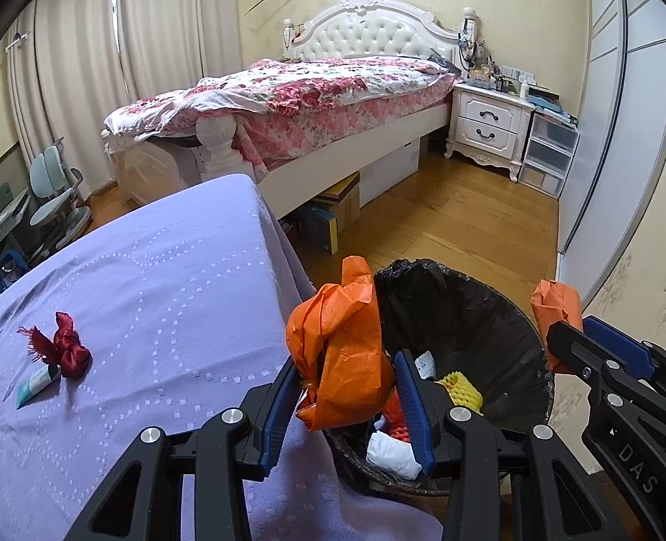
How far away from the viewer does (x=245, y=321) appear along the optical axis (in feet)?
0.521

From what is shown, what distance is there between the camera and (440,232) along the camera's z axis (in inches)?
46.10

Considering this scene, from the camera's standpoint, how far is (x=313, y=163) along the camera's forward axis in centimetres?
86.9

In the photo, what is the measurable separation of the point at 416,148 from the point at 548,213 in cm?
86.8

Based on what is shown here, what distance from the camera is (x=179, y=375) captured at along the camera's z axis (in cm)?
13.5

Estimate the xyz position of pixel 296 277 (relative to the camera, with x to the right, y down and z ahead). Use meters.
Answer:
(-0.054, 0.010, 0.421)

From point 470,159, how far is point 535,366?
6.270 ft

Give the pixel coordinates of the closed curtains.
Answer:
(89, 72)

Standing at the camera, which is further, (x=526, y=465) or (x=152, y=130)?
(x=152, y=130)

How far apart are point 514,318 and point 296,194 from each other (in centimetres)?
73.8

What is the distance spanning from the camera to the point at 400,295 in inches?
13.75

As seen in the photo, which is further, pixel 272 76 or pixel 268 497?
pixel 272 76

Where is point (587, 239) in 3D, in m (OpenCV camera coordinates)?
(0.930, -0.137, 0.732)

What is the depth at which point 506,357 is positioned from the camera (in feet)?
0.946

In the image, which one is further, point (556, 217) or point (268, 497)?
point (556, 217)

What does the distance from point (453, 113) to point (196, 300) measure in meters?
1.928

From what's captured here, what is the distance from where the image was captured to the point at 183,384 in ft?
0.430

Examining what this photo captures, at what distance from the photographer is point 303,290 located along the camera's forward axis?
43.9 centimetres
